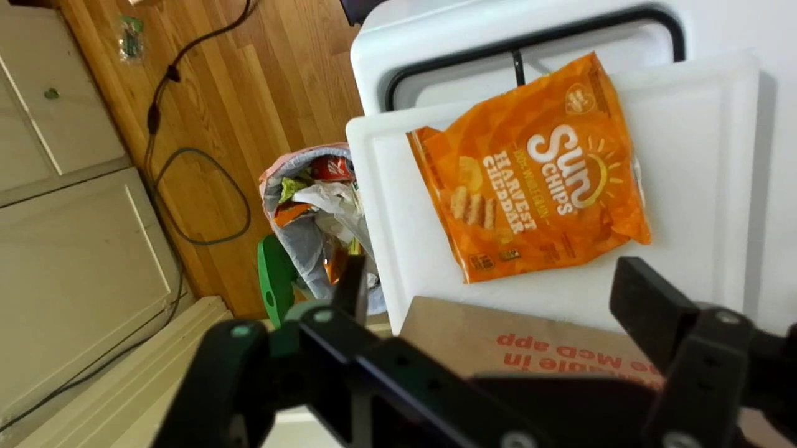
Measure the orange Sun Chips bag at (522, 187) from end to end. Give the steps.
Actual size ≈ 14.6 cm
Edge pixels: (440, 220), (630, 144)
Size in pixels = sqrt((630 - 440)^2 + (220 - 144)^2) = 205 px
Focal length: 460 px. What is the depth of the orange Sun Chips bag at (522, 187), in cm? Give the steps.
Distance = focal length * actual size / size in pixels = 460 * 14.6 / 205 = 32.8 cm
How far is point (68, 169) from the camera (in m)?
1.39
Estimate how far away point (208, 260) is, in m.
1.72
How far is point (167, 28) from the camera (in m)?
1.40
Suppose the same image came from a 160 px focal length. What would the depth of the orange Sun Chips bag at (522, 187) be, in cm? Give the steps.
Distance = focal length * actual size / size in pixels = 160 * 14.6 / 205 = 11.4 cm
